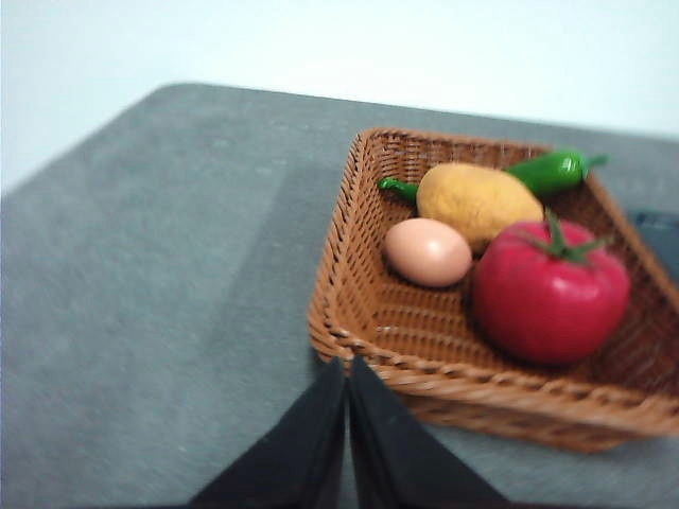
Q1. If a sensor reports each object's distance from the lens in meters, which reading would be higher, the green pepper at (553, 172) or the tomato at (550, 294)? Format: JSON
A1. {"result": "the green pepper"}

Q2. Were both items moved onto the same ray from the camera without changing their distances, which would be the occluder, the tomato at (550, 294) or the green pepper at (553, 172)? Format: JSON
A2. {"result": "the tomato"}

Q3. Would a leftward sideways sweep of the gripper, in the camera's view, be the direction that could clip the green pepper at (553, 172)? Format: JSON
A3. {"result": "no"}

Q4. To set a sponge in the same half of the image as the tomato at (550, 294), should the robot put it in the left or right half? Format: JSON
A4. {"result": "right"}

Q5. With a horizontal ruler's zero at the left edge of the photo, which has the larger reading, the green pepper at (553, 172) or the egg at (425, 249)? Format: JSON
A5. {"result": "the green pepper"}

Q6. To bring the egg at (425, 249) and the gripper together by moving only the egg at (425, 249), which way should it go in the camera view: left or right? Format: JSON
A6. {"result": "left"}

